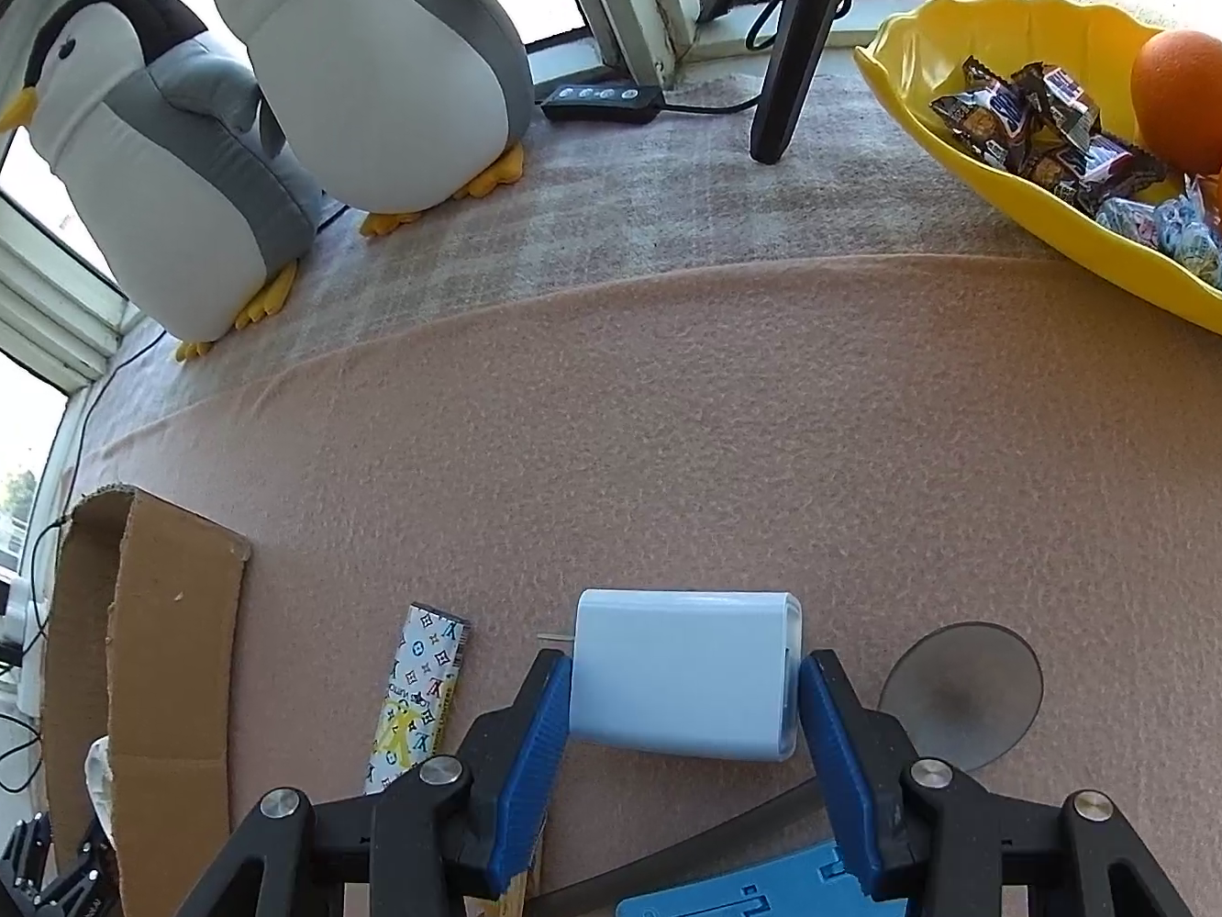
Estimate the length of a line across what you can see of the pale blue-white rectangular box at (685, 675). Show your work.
Physical size ≈ 3.5 cm
Edges: (680, 756), (691, 591)
Apparent size = √((691 − 680)² + (756 − 591)²) = 165 px
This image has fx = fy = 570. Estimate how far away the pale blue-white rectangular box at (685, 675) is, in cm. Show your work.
Distance = focal length × physical size ÷ apparent size = 570 × 3.5 ÷ 165 = 12.1 cm
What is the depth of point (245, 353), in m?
0.261
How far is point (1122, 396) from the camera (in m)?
0.133
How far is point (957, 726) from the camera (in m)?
0.120
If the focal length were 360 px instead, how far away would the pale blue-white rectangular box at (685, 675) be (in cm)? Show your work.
Distance = focal length × physical size ÷ apparent size = 360 × 3.5 ÷ 165 = 7.6 cm
